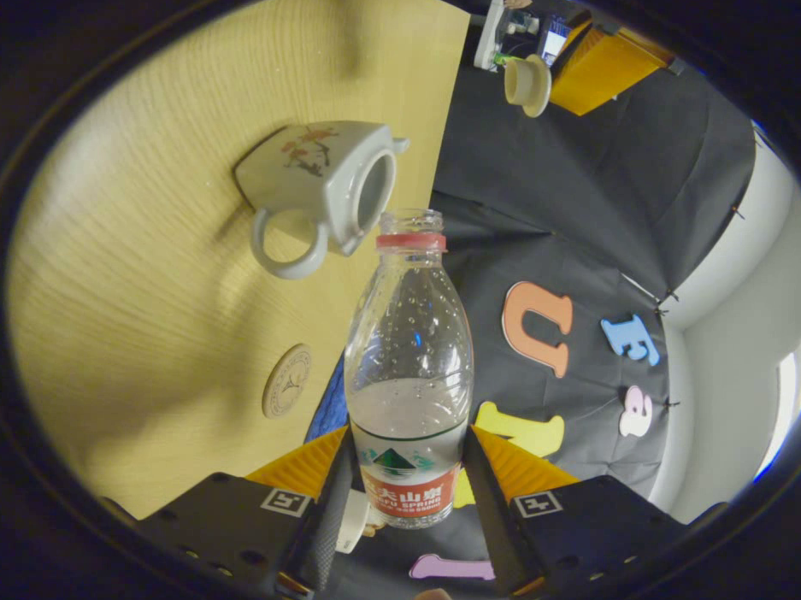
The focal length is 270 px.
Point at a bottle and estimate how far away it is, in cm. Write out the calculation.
Location: (409, 344)
Edge pixels: (344, 369), (472, 369)
Span in the image = 472 - 344 = 128 px
True span ≈ 5.8 cm
Distance = focal length × true span / span in the image = 270 × 5.8 / 128 = 12.2 cm
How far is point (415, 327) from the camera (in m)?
0.113
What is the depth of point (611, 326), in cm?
102.3
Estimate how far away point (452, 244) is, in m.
0.995
